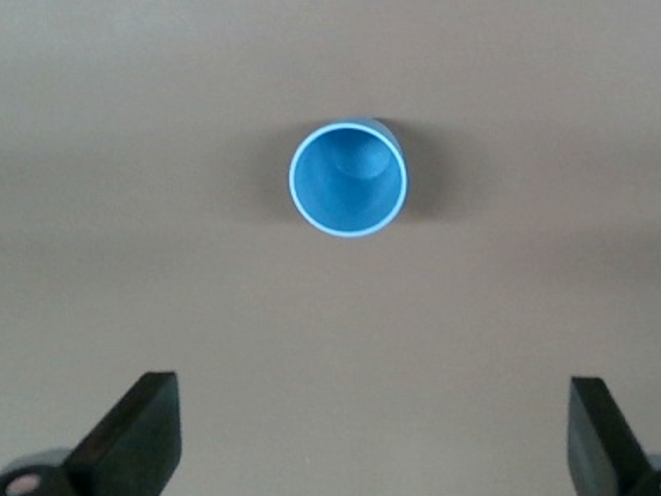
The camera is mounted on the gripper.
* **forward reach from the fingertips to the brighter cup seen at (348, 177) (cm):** 39.1
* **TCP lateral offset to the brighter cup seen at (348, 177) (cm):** left 4.8
